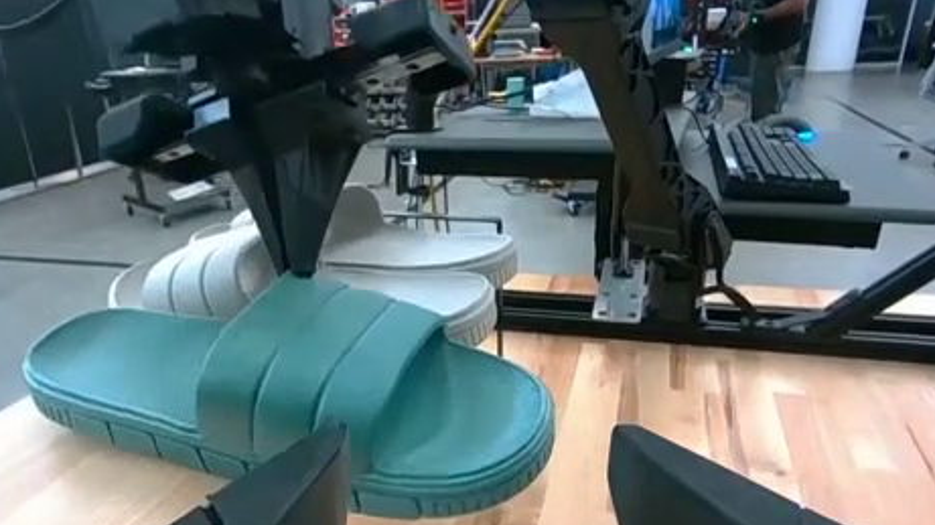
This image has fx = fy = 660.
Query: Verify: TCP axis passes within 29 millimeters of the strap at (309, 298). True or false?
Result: False.
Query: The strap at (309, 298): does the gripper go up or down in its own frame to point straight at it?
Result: Down.
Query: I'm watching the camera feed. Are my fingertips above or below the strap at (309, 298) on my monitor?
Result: Below.
